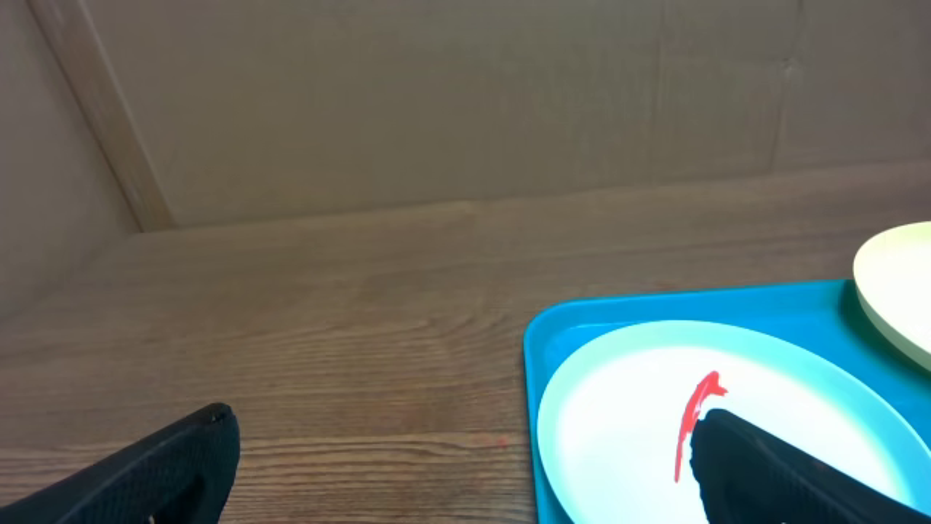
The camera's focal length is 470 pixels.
**Find the left/right offset of the teal tray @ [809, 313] relative to the tips of the gripper.
[A] 25 centimetres to the right [B] 25 centimetres to the left**
[A]

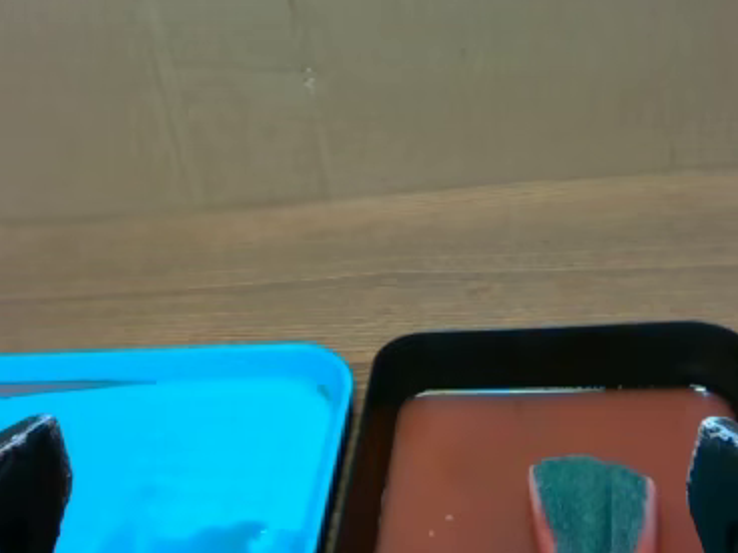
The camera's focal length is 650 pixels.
**Find the left/right offset of the sponge relative to the tips of the gripper.
[A] 9 centimetres to the right [B] 9 centimetres to the left**
[A]

